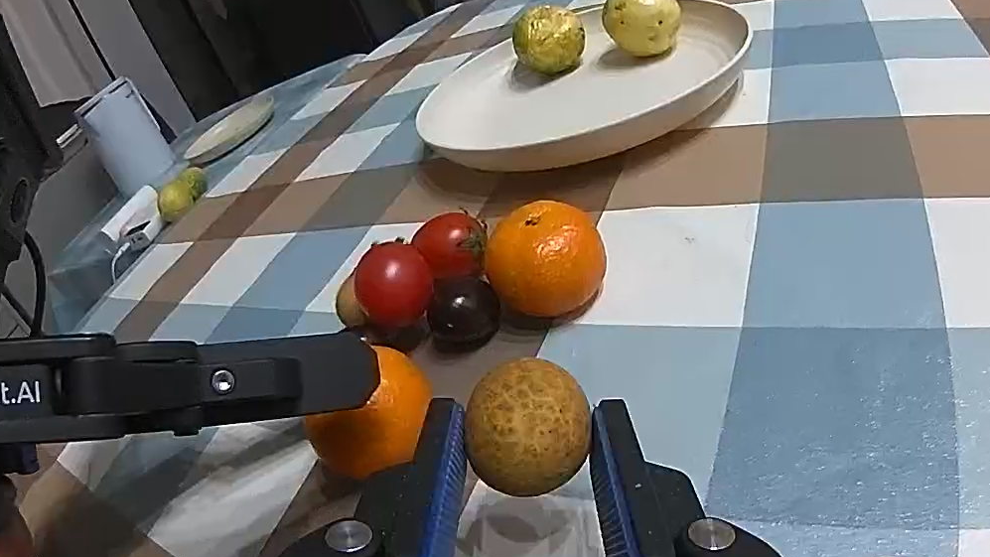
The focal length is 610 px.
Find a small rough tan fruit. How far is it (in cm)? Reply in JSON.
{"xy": [527, 415], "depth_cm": 10.7}
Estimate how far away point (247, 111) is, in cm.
106.5
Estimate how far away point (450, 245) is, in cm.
23.8
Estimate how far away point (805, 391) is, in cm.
15.5
